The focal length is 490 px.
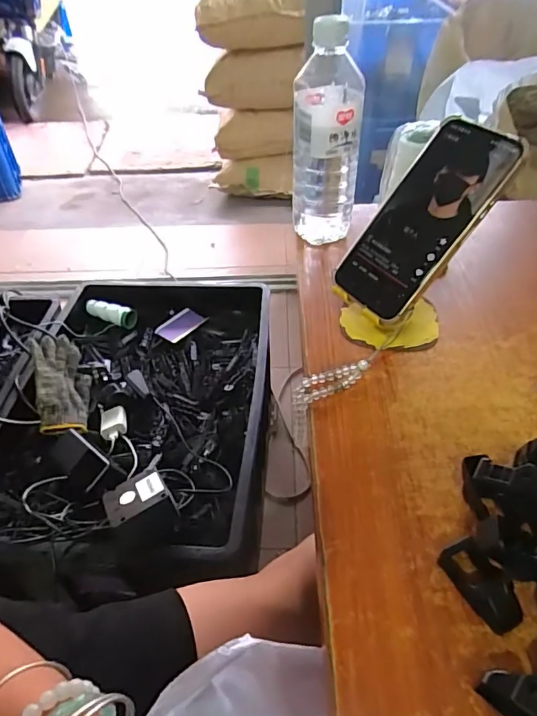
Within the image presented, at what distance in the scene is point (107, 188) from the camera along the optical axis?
2.164 metres

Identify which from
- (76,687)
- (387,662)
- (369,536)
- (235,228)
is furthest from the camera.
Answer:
(235,228)

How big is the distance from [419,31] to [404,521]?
185.2 cm

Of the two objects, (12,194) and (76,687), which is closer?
(76,687)

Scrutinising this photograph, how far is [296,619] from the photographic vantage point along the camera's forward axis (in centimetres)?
41.6

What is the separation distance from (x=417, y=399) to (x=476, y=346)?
0.321ft

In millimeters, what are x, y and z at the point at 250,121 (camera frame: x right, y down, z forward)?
(-70, -904, 1896)

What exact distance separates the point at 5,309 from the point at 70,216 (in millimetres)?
1170

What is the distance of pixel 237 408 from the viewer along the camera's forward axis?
0.841 metres

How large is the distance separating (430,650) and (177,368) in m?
0.732

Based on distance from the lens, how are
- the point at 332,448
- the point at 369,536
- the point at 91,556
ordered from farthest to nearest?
the point at 91,556 → the point at 332,448 → the point at 369,536

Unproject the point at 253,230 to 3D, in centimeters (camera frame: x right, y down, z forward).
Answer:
(-5.7, -46.8, 181.1)

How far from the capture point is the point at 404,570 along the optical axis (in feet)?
0.964

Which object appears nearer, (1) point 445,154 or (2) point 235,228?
(1) point 445,154

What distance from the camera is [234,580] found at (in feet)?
1.503

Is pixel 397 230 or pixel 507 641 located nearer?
pixel 507 641

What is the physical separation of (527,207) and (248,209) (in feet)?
4.875

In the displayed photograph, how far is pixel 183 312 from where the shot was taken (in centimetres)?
103.4

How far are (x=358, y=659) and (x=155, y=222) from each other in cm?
187.4

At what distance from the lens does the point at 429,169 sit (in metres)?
0.419

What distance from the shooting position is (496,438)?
0.367 meters

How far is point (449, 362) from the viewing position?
0.430 meters

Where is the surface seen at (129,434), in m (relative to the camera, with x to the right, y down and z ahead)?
(-0.231, 0.127, 0.808)
